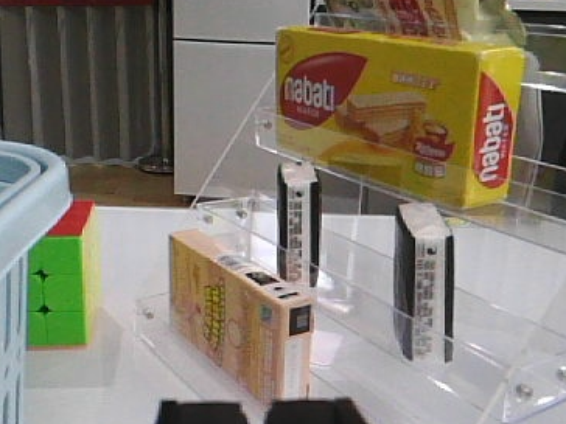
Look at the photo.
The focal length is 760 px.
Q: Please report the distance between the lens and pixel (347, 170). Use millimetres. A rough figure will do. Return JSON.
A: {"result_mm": 536}
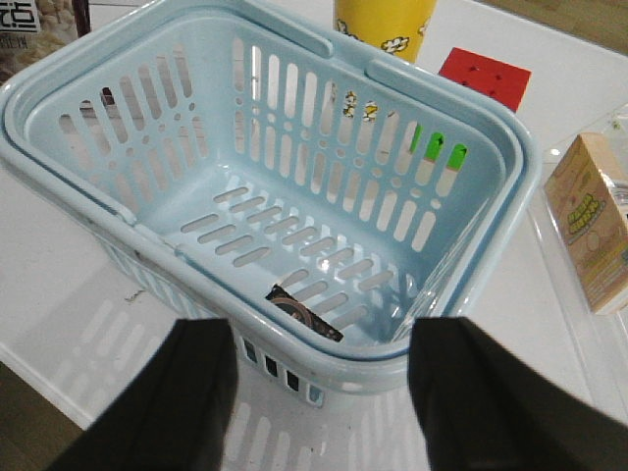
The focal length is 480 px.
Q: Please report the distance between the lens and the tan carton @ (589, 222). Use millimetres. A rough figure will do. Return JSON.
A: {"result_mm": 456}
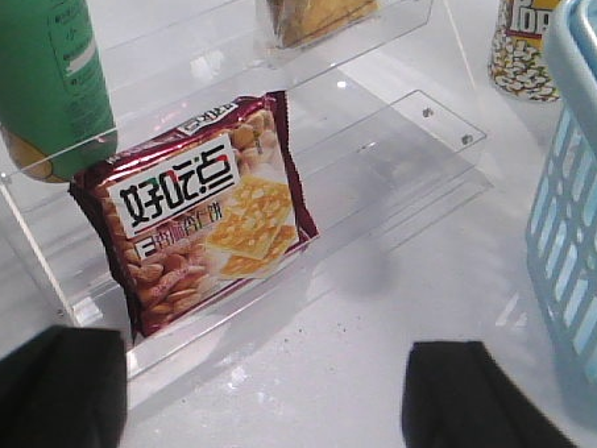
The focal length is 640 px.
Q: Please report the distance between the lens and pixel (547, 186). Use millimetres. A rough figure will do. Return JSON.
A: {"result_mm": 425}
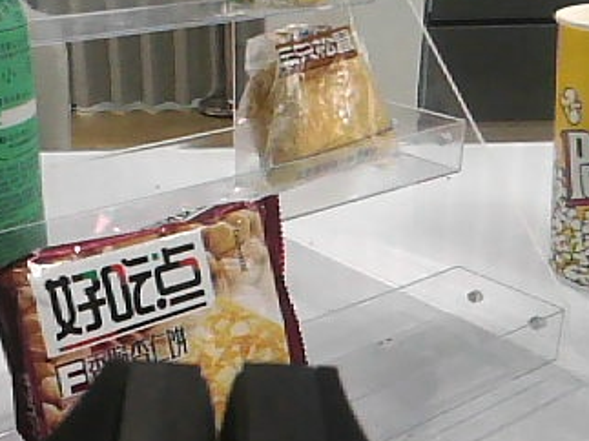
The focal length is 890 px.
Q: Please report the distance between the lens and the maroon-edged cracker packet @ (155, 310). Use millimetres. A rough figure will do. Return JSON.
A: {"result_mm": 369}
